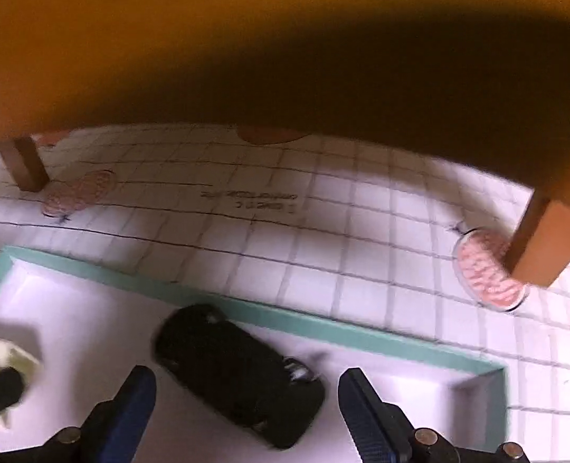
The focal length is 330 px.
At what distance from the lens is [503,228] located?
8.22 inches

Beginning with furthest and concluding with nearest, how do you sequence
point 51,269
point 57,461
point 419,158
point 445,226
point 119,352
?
point 419,158 > point 445,226 > point 51,269 > point 119,352 > point 57,461

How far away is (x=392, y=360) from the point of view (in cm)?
12.8

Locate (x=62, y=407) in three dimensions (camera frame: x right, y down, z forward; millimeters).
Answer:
(-111, 85, 116)

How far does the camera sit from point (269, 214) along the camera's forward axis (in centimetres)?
21.1

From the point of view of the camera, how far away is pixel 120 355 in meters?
0.14

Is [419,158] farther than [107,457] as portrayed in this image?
Yes

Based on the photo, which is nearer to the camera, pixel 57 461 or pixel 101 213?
pixel 57 461

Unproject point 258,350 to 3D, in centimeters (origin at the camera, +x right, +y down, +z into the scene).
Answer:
(-1.0, 4.7, 12.2)

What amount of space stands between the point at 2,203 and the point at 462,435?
1.366ft

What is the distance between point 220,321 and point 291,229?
8.6 centimetres

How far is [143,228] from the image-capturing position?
0.669ft

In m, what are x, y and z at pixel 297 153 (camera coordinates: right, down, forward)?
(0.011, -0.064, 0.261)

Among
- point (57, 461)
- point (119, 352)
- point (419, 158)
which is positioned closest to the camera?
point (57, 461)

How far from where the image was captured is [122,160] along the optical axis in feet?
0.87

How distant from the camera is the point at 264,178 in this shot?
9.34 inches

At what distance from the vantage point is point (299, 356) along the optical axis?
140 mm

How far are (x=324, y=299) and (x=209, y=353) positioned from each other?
2.77 inches

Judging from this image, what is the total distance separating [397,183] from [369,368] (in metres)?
0.15

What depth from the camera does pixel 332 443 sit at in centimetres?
11.4

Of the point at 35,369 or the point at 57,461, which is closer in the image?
the point at 57,461

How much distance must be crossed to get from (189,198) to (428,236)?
0.17 meters
